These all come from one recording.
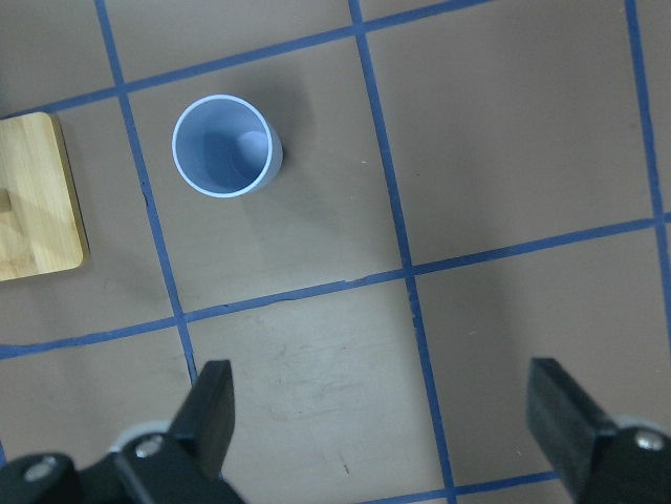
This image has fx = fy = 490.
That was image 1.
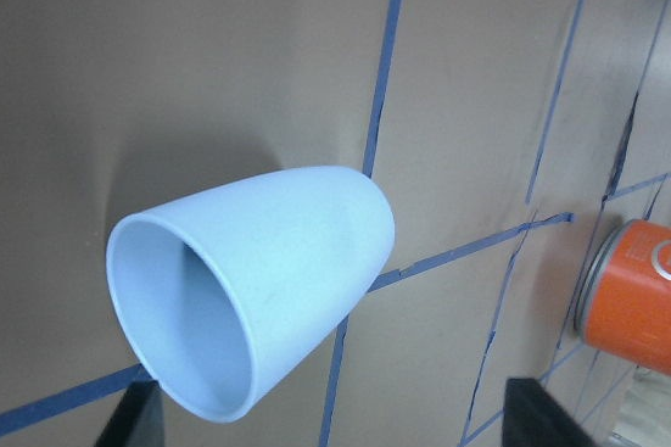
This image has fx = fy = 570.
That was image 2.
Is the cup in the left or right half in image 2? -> Left
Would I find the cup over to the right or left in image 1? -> Left
